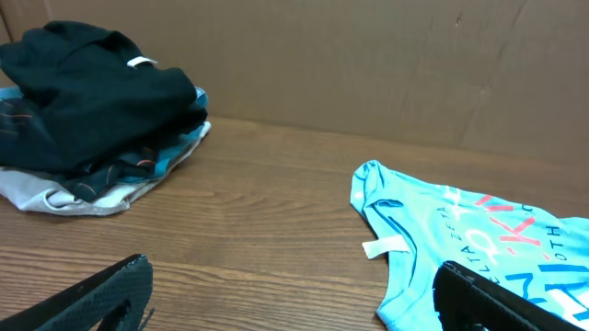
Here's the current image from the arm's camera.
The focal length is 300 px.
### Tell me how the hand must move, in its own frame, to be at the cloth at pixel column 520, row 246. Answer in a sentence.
It's 28.9 centimetres to the right, 18.8 centimetres down and 22.6 centimetres forward in the gripper's frame.

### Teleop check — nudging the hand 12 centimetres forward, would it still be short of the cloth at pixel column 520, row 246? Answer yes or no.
yes

